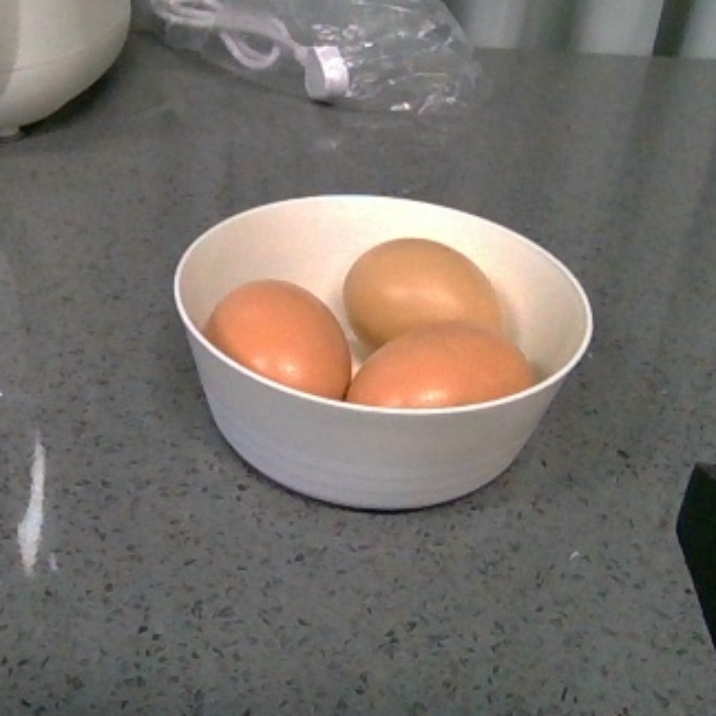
For alignment with the white bowl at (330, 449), is a left correction of the hand required? Return a boolean.
Answer: false
Quick one: depth of the egg at (270, 323)?
Answer: 24.7 centimetres
find the forward offset of the white bowl from the fingertips along the gripper's pointing direction
Answer: 9.5 centimetres
Hey, is the hand aimed at the egg at (270, 323) to within about 3 centimetres? Return a boolean.
Answer: false
